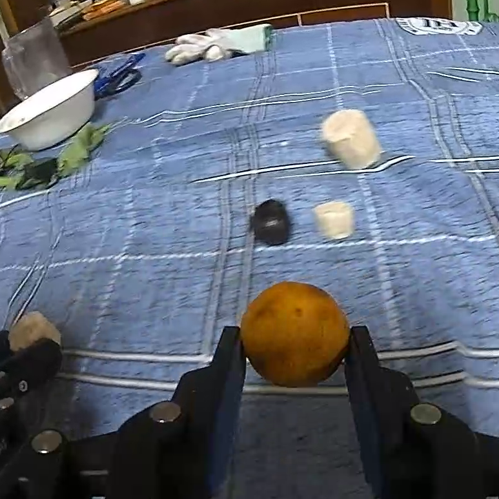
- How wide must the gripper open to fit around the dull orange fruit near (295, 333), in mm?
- Approx. 30 mm.
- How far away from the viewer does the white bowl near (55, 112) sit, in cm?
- Approx. 37.2 cm.
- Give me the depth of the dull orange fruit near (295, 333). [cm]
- Approx. 10.5 cm.
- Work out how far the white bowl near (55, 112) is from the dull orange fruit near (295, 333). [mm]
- Approx. 412 mm.
